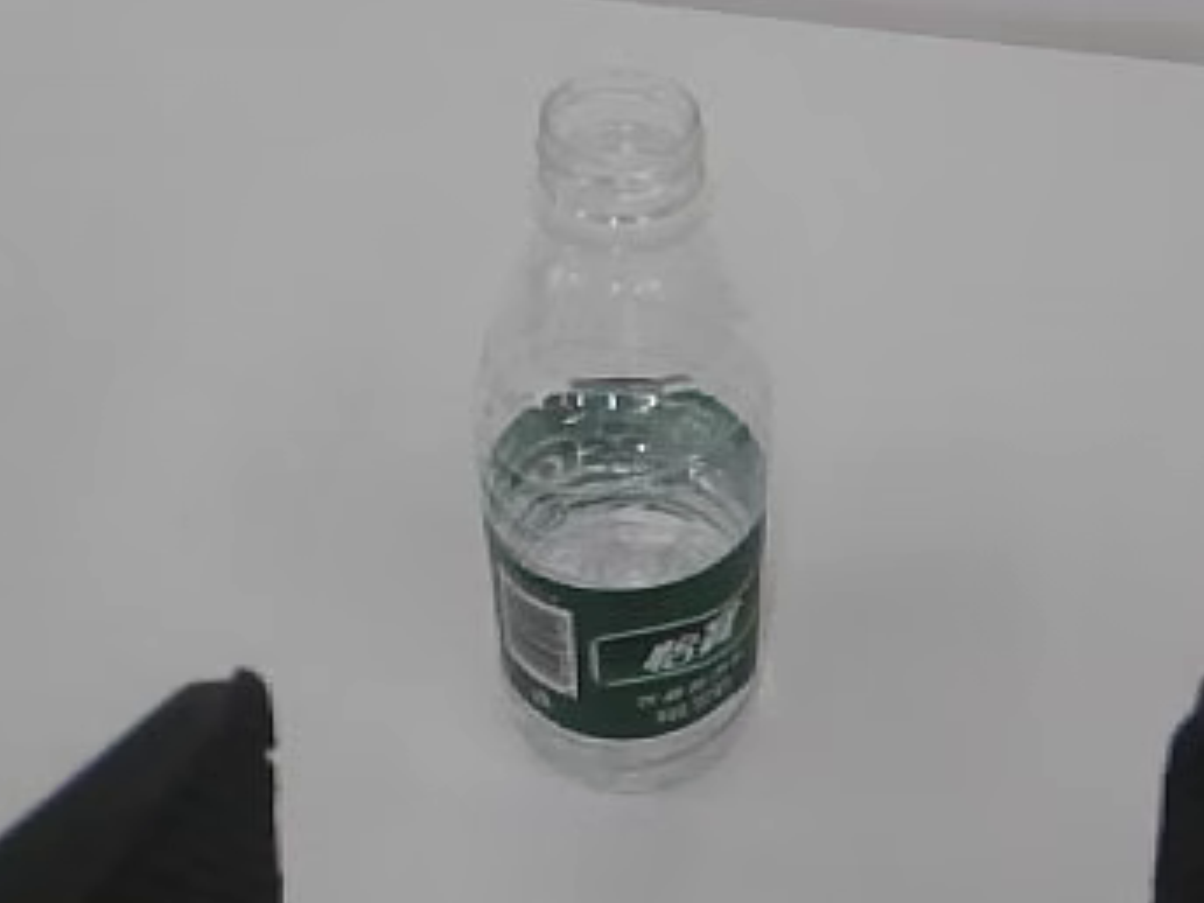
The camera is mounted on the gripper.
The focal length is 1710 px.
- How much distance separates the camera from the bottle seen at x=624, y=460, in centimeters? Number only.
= 32.8
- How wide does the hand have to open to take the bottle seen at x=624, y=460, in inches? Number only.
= 2.3
